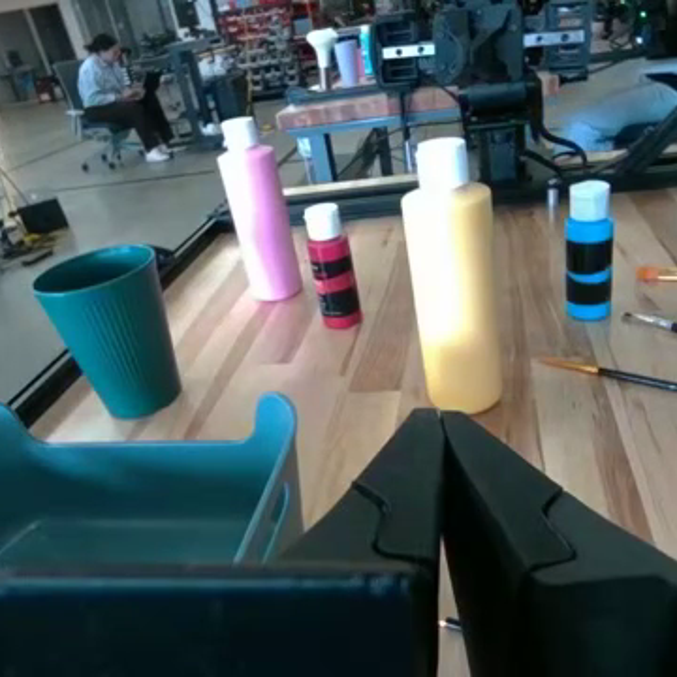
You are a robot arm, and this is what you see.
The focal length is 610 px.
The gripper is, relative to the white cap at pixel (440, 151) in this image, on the left.
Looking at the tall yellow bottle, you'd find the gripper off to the left in this shot.
